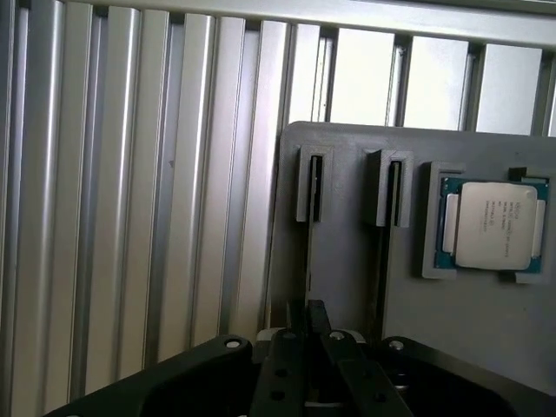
[request] Does the point at (372, 383) lie beyond 10 centimetres of the camera? Return a boolean.
[reply] False
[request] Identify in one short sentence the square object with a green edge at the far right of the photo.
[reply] It is a computer processor (CPU).
[request] How far is the CPU at (491, 225) away from the spot at (314, 191)?
[reply] Around 8.9 centimetres.
[request] Let me know whether the point at (168, 340) is farther from the camera than 10 centimetres. Return a boolean.
[reply] True
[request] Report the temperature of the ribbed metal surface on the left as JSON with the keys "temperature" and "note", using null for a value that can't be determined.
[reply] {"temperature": null, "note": "The temperature can't be determined from the photo."}
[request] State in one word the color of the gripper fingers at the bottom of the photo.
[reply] Black
[request] Camera distance of the spot at (314, 191)?
[reply] Around 15.9 centimetres.
